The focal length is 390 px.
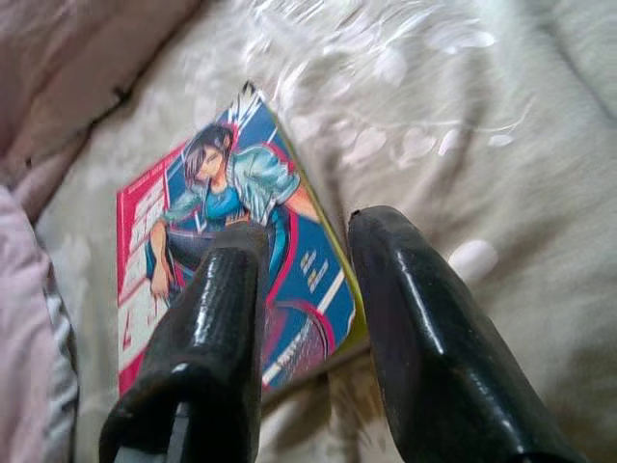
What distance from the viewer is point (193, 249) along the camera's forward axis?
0.22 metres

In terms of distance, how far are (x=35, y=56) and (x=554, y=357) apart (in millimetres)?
460

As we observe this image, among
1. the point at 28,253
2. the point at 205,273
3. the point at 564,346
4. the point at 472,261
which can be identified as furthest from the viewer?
the point at 28,253

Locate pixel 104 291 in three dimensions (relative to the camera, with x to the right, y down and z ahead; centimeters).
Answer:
(-13.3, 4.3, 25.0)

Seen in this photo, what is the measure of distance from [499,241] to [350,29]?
187 millimetres

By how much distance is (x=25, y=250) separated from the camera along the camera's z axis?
0.30m

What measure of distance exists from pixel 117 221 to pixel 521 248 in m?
0.26

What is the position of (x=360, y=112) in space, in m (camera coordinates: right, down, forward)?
(0.030, -0.066, 0.220)

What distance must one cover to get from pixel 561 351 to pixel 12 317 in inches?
11.91

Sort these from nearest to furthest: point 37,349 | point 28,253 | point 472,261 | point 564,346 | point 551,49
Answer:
point 564,346 → point 472,261 → point 551,49 → point 37,349 → point 28,253

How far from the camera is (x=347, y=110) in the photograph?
22.5 centimetres

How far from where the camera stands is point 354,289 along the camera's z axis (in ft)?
0.50

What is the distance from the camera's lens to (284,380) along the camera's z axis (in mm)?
155

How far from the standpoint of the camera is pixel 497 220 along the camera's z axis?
0.500 feet

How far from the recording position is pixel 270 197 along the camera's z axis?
20.8cm

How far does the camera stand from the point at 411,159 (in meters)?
0.19

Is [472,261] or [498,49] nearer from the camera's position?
[472,261]

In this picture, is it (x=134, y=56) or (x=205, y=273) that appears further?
(x=134, y=56)

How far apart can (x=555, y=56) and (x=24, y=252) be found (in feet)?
1.21

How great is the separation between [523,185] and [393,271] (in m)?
0.11

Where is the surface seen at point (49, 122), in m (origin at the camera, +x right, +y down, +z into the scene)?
(-0.253, -0.103, 0.373)

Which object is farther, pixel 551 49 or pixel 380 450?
pixel 551 49

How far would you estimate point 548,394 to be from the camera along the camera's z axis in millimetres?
122
